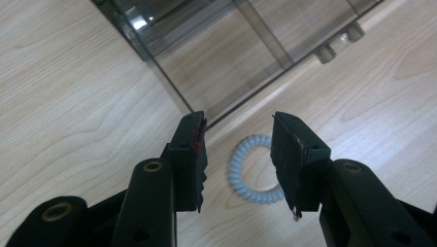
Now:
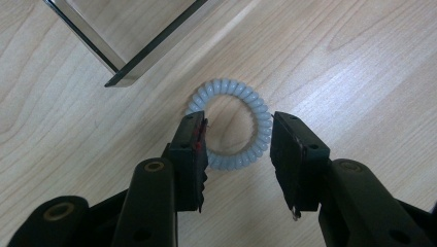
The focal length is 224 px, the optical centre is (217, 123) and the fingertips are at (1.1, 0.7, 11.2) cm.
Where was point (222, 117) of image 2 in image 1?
[258, 164]
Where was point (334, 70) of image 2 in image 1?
[346, 135]
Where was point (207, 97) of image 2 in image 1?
[250, 147]
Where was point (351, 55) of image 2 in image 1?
[360, 125]
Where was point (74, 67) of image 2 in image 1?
[161, 115]
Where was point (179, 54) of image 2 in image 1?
[232, 114]
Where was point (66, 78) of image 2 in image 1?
[153, 124]
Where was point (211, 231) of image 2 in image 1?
out of view
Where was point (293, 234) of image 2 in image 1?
out of view
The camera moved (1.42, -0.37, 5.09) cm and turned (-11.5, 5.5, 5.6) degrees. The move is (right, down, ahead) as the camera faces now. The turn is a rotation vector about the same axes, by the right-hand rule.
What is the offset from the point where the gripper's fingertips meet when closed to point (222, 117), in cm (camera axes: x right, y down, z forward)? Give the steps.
Match in image 1: (258, 164)
Lens distortion: small
Corrected for the turn = (258, 164) rotated by (11.5, -5.5, -5.6) degrees = (237, 115)
Parallax in x = 237 - 222 = 15 px
Pixels from centre = 237 - 217 = 20 px
Depth = (focal length * move right - pixels from centre * move ahead) / parallax = (224 * 1.42 - 20 * 5.09) / 15 = (318.08 - 101.8) / 15 = 216.28 / 15 = 14.4 cm
Right of the camera = (x - centre x) * depth / focal length = (222 - 217) * 14.4 / 224 = 0.3 cm
Down from the camera = (y - centre y) * depth / focal length = (117 - 123) * 14.4 / 224 = -0.4 cm
From the fingertips = (right, down, depth) - fingertips = (0.3, -0.4, 14.4) - (1.1, 0.7, 11.2) = (-0.8, -1.1, 3.2) cm
Between the fingers? no
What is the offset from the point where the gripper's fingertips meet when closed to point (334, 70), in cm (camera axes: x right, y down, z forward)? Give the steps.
Match in image 1: (346, 135)
Lens distortion: small
Corrected for the turn = (346, 135) rotated by (11.5, -5.5, -5.6) degrees = (319, 79)
Parallax in x = 319 - 334 = -15 px
Pixels from centre = 319 - 217 = 102 px
Depth = (focal length * move right - pixels from centre * move ahead) / parallax = (224 * 1.42 - 102 * 5.09) / (-15) = (318.08 - 519.18) / (-15) = -201.1 / (-15) = 13.4 cm
Right of the camera = (x - centre x) * depth / focal length = (334 - 217) * 13.4 / 224 = 7.0 cm
Down from the camera = (y - centre y) * depth / focal length = (70 - 123) * 13.4 / 224 = -3.2 cm
From the fingertips = (right, down, depth) - fingertips = (7.0, -3.2, 13.4) - (1.1, 0.7, 11.2) = (5.9, -3.9, 2.2) cm
Between the fingers? no
